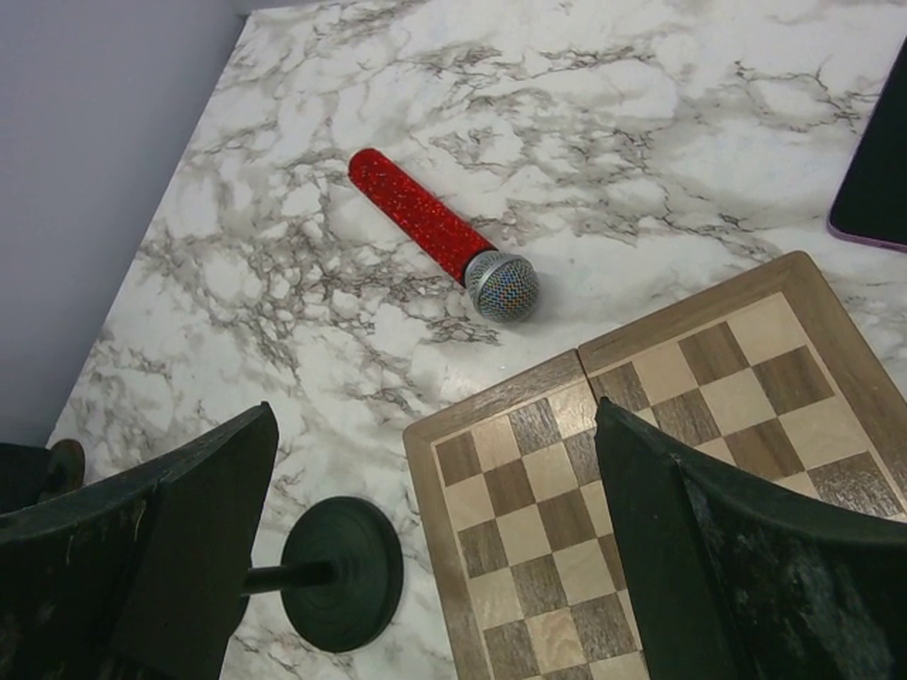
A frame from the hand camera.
If someone looks at this photo as it is, which side, left or right, should they search for the phone?
right
From the viewpoint of someone looking back toward the camera, is the phone right of the red microphone?
no
